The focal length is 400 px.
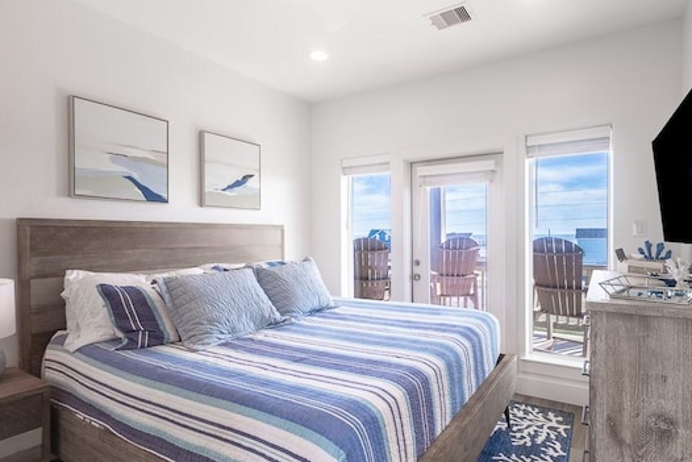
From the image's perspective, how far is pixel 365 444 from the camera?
3.99 ft

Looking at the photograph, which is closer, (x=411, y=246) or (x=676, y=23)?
(x=676, y=23)

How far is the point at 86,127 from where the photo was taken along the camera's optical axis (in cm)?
257

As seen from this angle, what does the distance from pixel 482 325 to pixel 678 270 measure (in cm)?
109

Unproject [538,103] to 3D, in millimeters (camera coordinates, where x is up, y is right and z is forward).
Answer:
(1018, 1547, 3240)

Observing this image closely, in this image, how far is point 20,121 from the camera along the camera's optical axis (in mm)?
2319

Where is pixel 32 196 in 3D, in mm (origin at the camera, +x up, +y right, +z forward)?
(192, -1797, 2351)

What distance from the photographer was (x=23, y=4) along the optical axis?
2.35 m

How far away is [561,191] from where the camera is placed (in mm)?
3238

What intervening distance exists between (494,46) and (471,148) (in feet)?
2.62

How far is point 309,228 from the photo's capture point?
4503 mm

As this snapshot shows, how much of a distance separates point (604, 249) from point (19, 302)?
3901 mm

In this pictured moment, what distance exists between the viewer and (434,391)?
167cm

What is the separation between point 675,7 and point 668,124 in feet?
4.61

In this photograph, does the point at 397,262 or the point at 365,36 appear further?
the point at 397,262

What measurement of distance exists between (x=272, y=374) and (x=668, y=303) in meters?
1.44

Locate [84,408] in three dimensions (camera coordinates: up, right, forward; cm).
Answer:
(-81, -119, 182)

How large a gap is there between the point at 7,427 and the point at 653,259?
319 centimetres

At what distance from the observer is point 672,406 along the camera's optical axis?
128cm

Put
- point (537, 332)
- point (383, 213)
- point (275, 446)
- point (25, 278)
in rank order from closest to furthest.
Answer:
point (275, 446), point (25, 278), point (537, 332), point (383, 213)

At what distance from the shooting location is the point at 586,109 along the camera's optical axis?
3.04 meters

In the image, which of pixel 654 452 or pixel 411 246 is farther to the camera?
pixel 411 246

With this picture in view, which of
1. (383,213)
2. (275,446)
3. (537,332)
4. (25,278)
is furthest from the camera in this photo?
(383,213)
